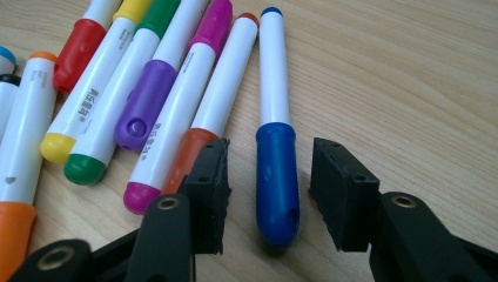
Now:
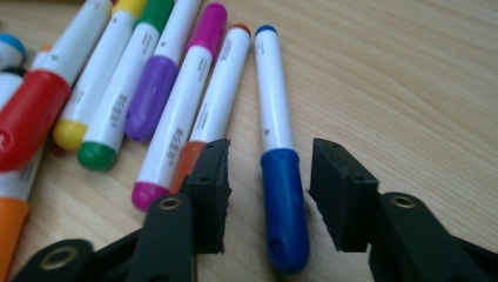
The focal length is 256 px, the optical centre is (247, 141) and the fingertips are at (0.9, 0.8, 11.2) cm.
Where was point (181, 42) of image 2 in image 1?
[182, 45]
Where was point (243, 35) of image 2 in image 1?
[249, 24]
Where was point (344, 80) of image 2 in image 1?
[362, 81]
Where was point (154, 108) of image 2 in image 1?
[148, 116]
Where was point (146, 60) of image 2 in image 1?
[142, 67]
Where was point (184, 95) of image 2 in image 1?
[182, 97]
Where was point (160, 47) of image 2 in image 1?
[159, 51]
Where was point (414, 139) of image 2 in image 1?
[443, 144]
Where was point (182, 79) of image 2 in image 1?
[180, 83]
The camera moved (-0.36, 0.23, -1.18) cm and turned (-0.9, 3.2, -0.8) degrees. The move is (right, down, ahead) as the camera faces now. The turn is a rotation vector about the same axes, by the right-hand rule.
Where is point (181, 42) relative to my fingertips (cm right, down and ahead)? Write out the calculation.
In image 1: (182, 45)
Lens distortion: small
With the camera's turn undone = (182, 45) rotated by (0.9, -3.2, 0.8) degrees = (168, 38)
Shift in x = 168 − 181 = -13 px
Pixels from centre = 168 − 247 = -79 px
Depth = (focal length × move right − pixels from centre × move ahead) / shift = (256 × (-0.36) − (-79) × (-1.18)) / (-13) = (-92.16 − 93.22) / (-13) = -185.38 / (-13) = 14.3 cm
Right of the camera = (x − centre x) × depth / focal length = (181 − 247) × 14.3 / 256 = -3.7 cm
Down from the camera = (y − centre y) × depth / focal length = (42 − 141) × 14.3 / 256 = -5.5 cm
From the fingertips = (right, down, depth) − fingertips = (-3.7, -5.5, 14.3) − (0.9, 0.8, 11.2) = (-4.6, -6.3, 3.1) cm
Would the fingertips close on that exact spot? no
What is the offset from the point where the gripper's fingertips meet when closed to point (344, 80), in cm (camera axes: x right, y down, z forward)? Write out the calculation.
In image 1: (362, 81)
Lens distortion: small
With the camera's turn undone = (362, 81) rotated by (0.9, -3.2, 0.8) degrees = (346, 80)
Shift in x = 346 − 344 = 2 px, too small to triangulate
Depth by eye ≈ 15.2 cm
Right of the camera = (x − centre x) × depth / focal length = (344 − 247) × 15.2 / 256 = 5.8 cm
Down from the camera = (y − centre y) × depth / focal length = (80 − 141) × 15.2 / 256 = -3.6 cm
From the fingertips = (right, down, depth) − fingertips = (5.8, -3.6, 15.2) − (0.9, 0.8, 11.2) = (4.9, -4.4, 4.0) cm
Would the fingertips close on that exact spot? no
